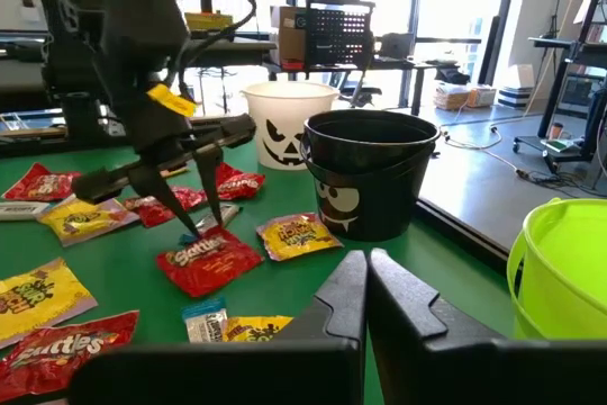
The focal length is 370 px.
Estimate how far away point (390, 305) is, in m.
0.076
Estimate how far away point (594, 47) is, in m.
2.762
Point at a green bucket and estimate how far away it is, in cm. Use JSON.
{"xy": [599, 286], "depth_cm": 26.3}
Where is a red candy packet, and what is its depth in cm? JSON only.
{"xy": [201, 268], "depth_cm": 33.7}
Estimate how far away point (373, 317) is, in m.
0.090
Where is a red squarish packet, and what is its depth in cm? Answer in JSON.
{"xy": [34, 371], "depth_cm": 22.4}
